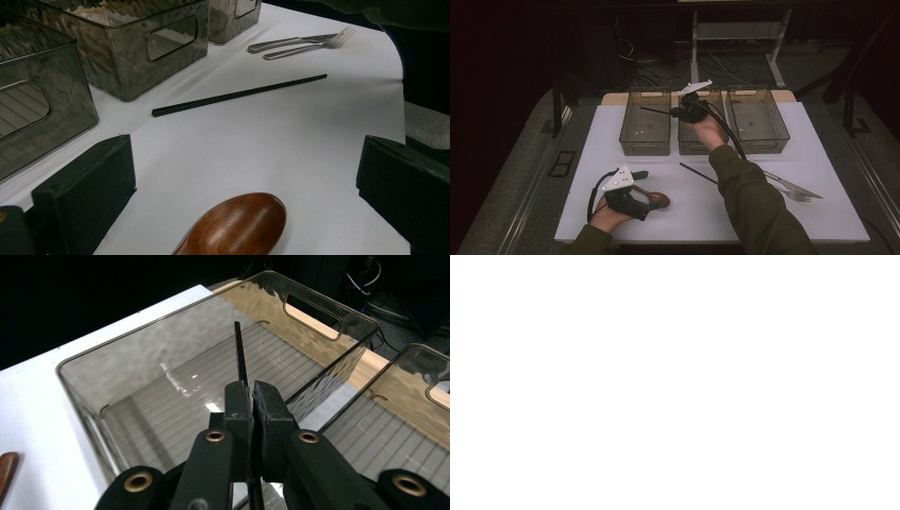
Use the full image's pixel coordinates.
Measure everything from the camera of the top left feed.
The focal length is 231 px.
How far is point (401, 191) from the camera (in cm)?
6.6
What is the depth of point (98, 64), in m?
0.224
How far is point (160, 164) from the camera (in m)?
0.189
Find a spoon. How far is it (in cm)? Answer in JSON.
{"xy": [233, 225], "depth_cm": 14.0}
